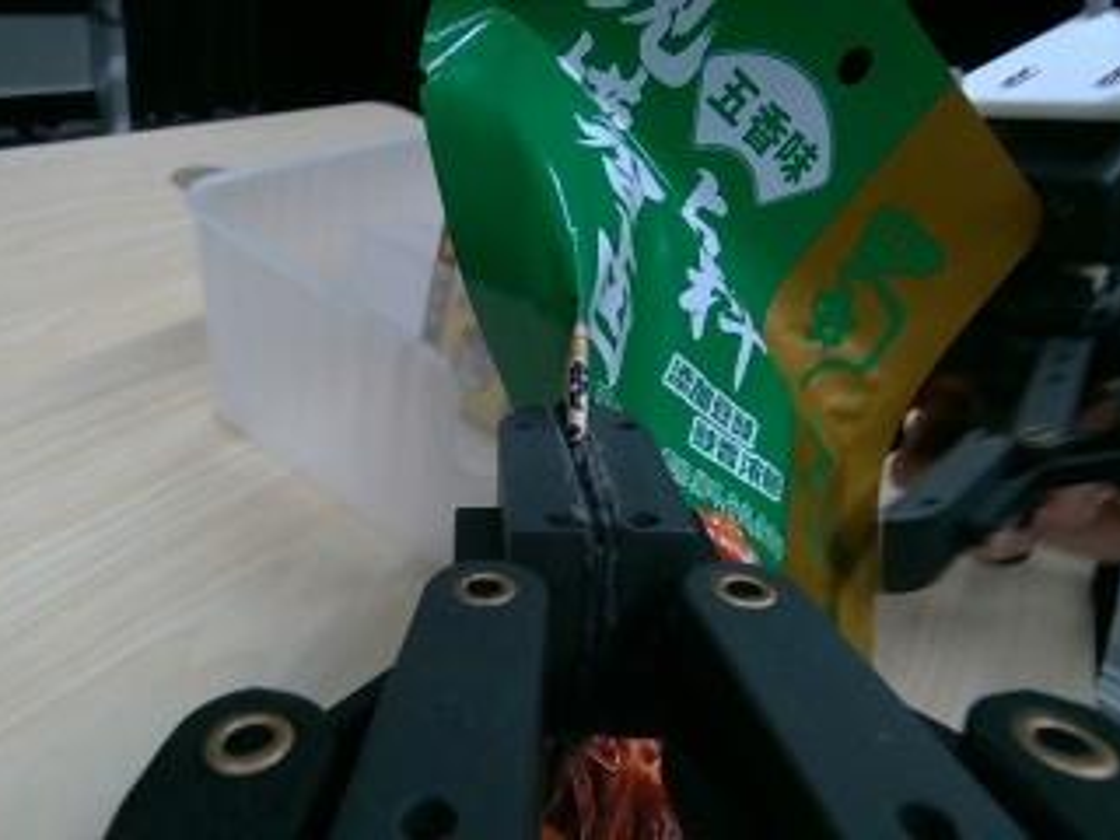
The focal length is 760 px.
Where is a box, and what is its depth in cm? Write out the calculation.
Location: (323, 222)
Endpoints: (297, 158), (380, 523)
Span in pixels = √((380 − 297)² + (523 − 158)²) = 374 px
Actual span ≈ 14.5 cm
Distance = focal length × actual span / span in pixels = 760 × 14.5 / 374 = 29.5 cm
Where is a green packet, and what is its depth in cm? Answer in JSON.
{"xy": [733, 190], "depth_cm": 15.5}
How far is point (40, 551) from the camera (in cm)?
23.5
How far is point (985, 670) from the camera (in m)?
0.291
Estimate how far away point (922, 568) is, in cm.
17.0
